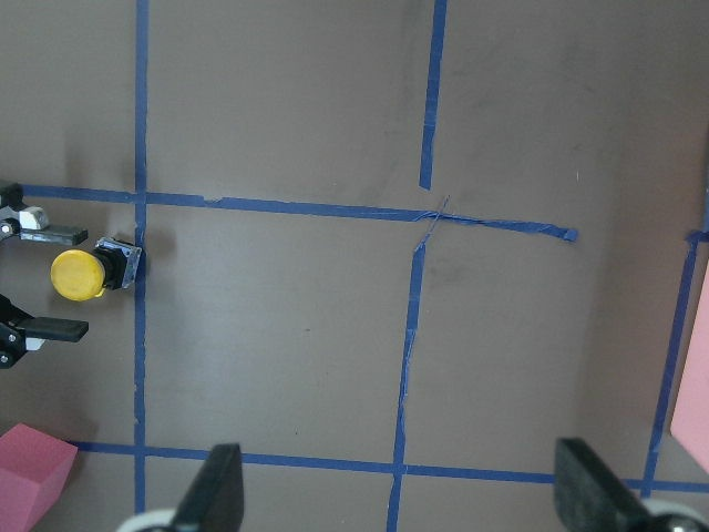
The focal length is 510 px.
So how far is the spot at pixel (369, 471) from the spot at pixel (519, 453), in inches?
around 5.5 in
Measure the straight-line distance from the spot at pixel (187, 409) to the spot at pixel (78, 187). Report lengths in inches.
around 8.5 in
How far from the spot at pixel (92, 478) is the spot at pixel (519, 275), in inches?
around 17.1 in
Find the distance between the spot at pixel (519, 275) and the camera. Report lengths in inches.
around 17.6 in
I'm checking: the spot at pixel (78, 187) further than 33 in from the camera? Return a boolean.
false
Tell me how far into the scene the spot at pixel (369, 471) sits, measured from the camera. Report lengths in inches.
around 18.8 in
